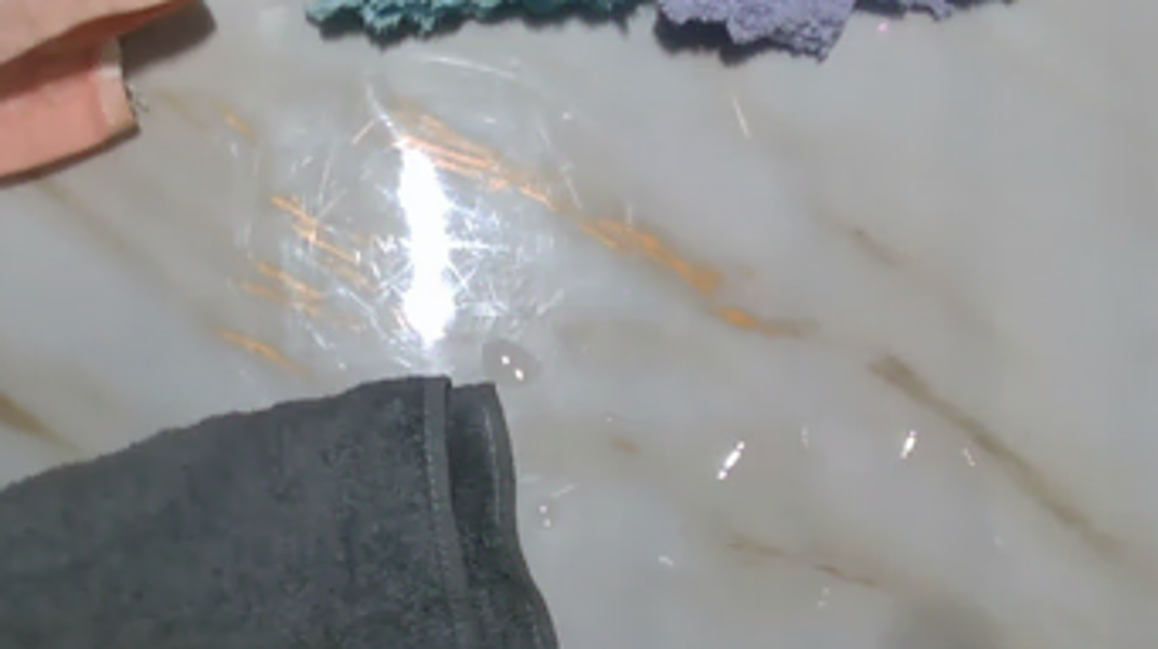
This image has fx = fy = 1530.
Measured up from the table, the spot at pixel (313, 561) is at 39 millimeters.
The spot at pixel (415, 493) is 38 millimeters above the table.
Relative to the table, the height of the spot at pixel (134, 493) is 41 millimeters.
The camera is 429 millimeters above the table.
